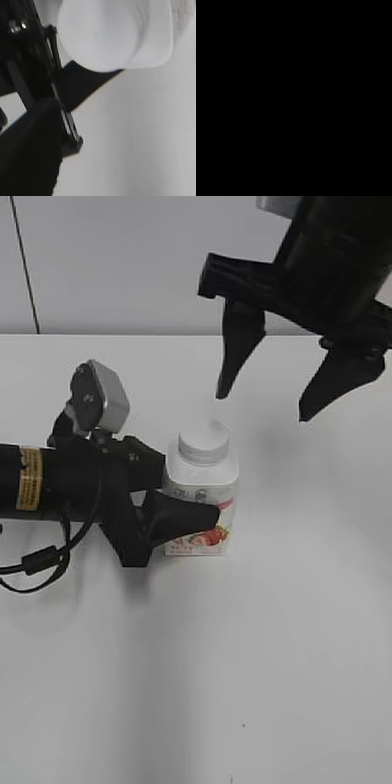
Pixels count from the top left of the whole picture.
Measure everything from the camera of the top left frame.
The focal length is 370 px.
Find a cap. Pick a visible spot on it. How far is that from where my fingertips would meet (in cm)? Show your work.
Where the fingertips would meet: at (149, 124), depth ≈ 12.1 cm
Cap: at (99, 30), depth ≈ 15.8 cm
Ahead = object depth - fingertip depth = 15.8 - 12.1 = 3.7 cm
Right of the fingertips ≈ -2.2 cm
Down from the fingertips ≈ -3.2 cm
Straight-line distance = √(ahead² + right² + down²) = √(3.7² + (-2.2)² + (-3.2)²) = 5.4 cm
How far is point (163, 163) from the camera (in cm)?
32.7
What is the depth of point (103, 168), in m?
0.349
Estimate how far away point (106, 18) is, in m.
0.156
